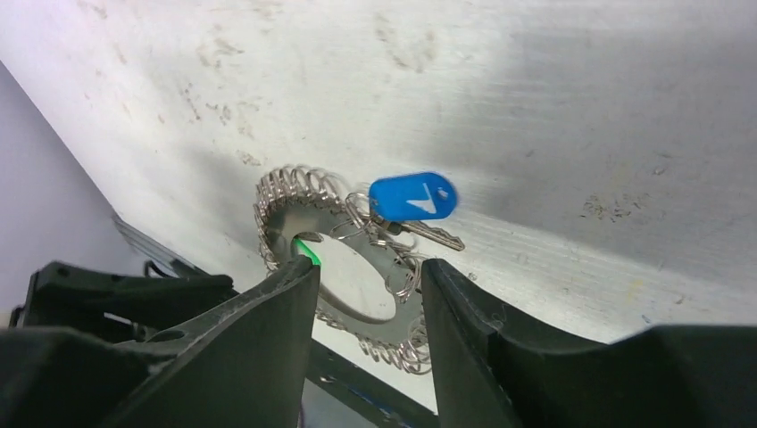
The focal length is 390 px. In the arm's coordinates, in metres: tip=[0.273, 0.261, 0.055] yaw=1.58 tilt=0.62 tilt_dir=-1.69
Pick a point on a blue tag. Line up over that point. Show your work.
Blue tag: pixel (416, 196)
Spot straight below the gripper: (424, 198)
Offset right in the image ≈ -0.003 m
Offset up in the image ≈ -0.001 m
Image right, in the arm's axes = (cos(yaw), sin(yaw)) = (cos(1.58), sin(1.58)) = (-0.009, 1.000)
Image up, in the arm's axes = (-sin(yaw), cos(yaw)) = (-1.000, -0.009)
Move = offset right × image right + offset up × image up = -0.003 × (-0.009, 1.000) + (-0.001) × (-1.000, -0.009) = (0.001, -0.003) m
Target = tip + move = (0.273, 0.261) + (0.001, -0.003) = (0.274, 0.258) m
Distance to move = √(0.001² + (-0.003)²) = 0.003 m
Already lined up (within 0.02 m)? 0.003 < 0.02, so yes
